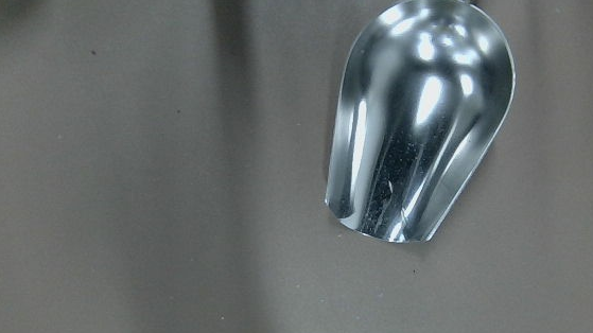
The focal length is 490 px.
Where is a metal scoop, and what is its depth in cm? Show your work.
Location: (428, 88)
Opposite edges: (346, 68), (502, 120)
Size in the image = sqrt((502 - 346)^2 + (120 - 68)^2) = 164 px
True size ≈ 9.8 cm
Distance from the camera = focal length * true size / size in the image = 490 * 9.8 / 164 = 29.3 cm
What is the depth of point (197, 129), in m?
0.318
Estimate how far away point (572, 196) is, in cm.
32.6
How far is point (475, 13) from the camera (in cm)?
27.9
